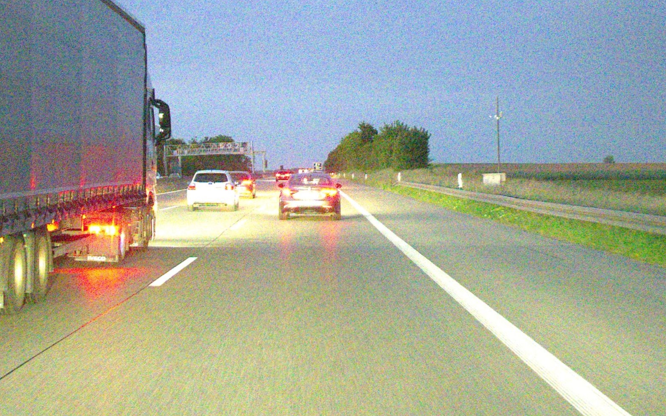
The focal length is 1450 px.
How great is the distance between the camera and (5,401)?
9.47 metres

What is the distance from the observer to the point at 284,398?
9.67 m

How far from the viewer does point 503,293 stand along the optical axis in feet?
59.0

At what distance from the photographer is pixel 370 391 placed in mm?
9993

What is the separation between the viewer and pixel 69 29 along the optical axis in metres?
16.7

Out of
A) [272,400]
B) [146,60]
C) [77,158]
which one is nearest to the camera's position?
[272,400]

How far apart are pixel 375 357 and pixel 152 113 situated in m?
13.4

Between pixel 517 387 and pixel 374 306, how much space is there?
5.95m

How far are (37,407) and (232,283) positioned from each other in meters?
9.93

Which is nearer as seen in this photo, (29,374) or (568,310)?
(29,374)

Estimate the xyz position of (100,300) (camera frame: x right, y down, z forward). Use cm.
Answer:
(-267, 106, 1664)

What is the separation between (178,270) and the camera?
2152 cm

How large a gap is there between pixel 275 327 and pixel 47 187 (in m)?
3.23

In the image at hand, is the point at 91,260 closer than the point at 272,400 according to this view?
No

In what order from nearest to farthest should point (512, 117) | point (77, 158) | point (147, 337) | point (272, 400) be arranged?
point (272, 400) < point (147, 337) < point (77, 158) < point (512, 117)

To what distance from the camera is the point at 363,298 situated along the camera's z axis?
56.5ft

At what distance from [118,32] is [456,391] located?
11888 millimetres

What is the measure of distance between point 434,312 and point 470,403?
623 centimetres

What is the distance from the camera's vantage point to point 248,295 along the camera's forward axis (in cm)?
1760

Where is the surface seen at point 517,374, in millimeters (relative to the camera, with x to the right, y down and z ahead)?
(1379, 1234, 10856)

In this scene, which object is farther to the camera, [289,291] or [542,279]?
[542,279]

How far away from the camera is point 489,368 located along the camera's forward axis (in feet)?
37.4

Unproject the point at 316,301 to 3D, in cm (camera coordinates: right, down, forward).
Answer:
(-19, 107, 1669)
